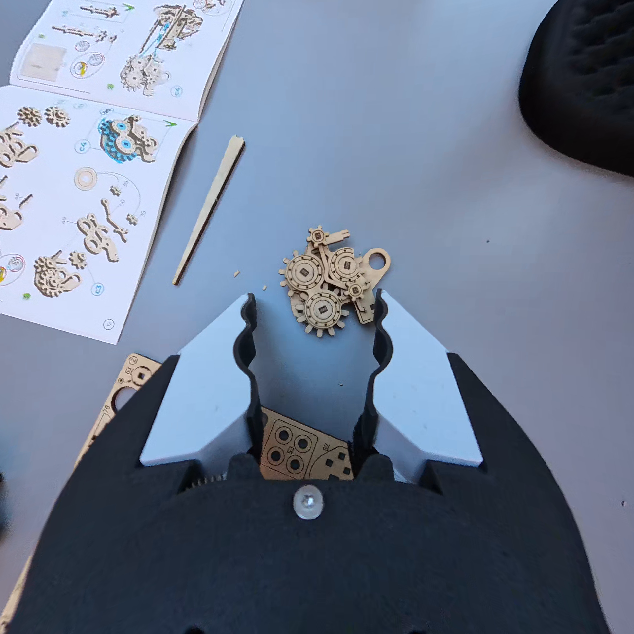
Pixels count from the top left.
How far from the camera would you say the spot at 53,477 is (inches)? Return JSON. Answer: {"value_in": 5.7}
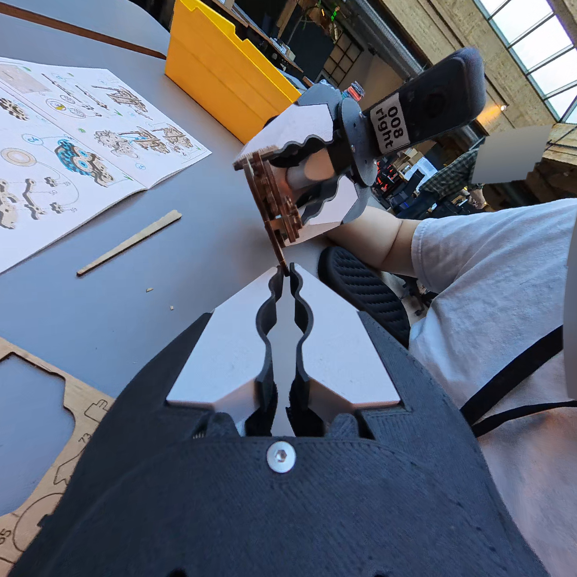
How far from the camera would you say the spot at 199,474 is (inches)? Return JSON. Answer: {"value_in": 1.9}
